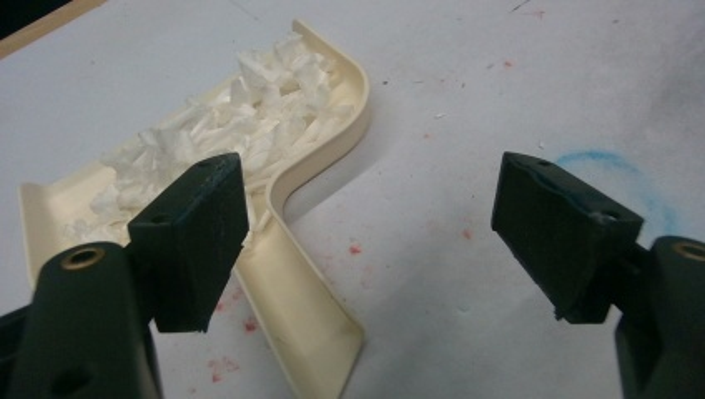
Looking through the camera, pixel (333,240) is about 15.5 centimeters away.
From the lens, pixel (88,178) is about 20.5 centimeters away.
Weighing pixel (408,29) against pixel (107,52) for camera distance, the nearer is pixel (408,29).
From the lens, pixel (255,190) is about 16.8 centimeters away.
Looking through the camera, pixel (335,93) is about 19.5 centimeters away.
Measured in 3D, the distance from pixel (333,240) to pixel (107,52) is 24.9 centimeters.
